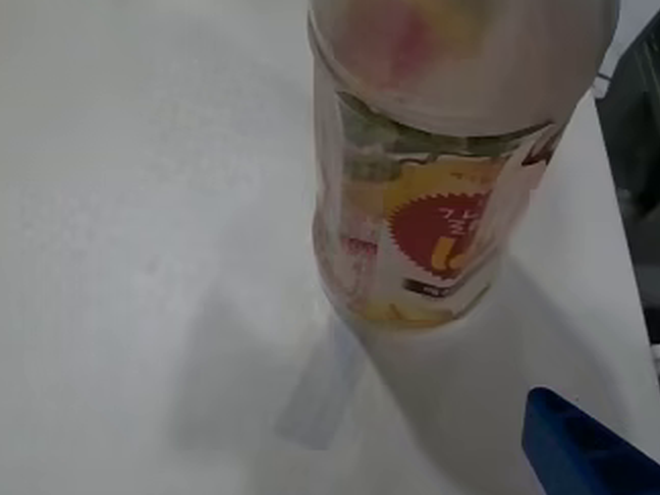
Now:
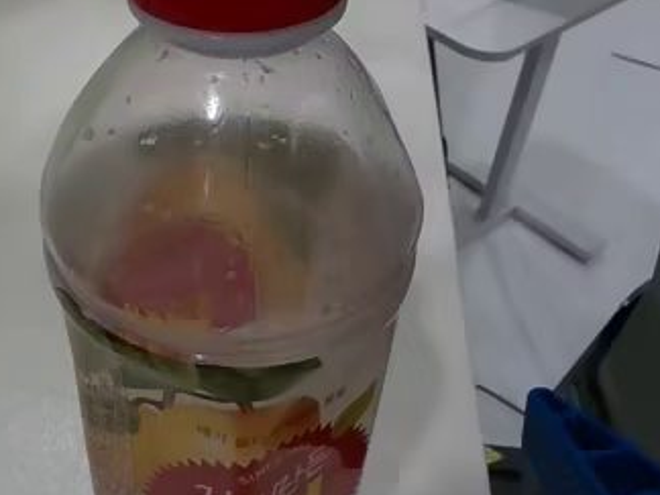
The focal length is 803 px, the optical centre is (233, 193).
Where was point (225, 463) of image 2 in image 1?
[468, 194]
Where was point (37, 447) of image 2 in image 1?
[235, 184]
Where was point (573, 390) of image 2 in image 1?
[646, 48]
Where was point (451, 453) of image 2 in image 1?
[574, 138]
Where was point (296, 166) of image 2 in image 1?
out of view
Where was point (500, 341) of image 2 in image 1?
out of view
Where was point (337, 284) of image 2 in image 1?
[567, 66]
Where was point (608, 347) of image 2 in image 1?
out of view
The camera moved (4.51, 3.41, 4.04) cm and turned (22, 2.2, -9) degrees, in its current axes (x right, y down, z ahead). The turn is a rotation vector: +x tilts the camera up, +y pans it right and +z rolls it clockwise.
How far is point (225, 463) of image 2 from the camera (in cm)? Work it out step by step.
Match in image 1: (468, 194)
Lens distortion: small
Without the rotation = (468, 194) rotated by (-22, -2.2, 9) degrees = (425, 554)
Parallax in x = 425 - 225 = 200 px
Pixels from centre = 425 - 233 = 192 px
Depth = (focal length × move right - pixels from centre × move ahead) / parallax = (803 × 4.51 - 192 × 4.04) / 200 = (3621.53 - 775.68) / 200 = 2845.85 / 200 = 14.2 cm
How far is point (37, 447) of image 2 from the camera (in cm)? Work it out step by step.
Match in image 1: (235, 184)
Lens distortion: small
Without the rotation = (235, 184) rotated by (-22, -2.2, 9) degrees = (179, 504)
Parallax in x = 179 - 37 = 142 px
Pixels from centre = 179 - 233 = -54 px
Depth = (focal length × move right - pixels from centre × move ahead) / parallax = (803 × 4.51 - (-54) × 4.04) / 142 = (3621.53 - (-218.16)) / 142 = 3839.69 / 142 = 27.0 cm
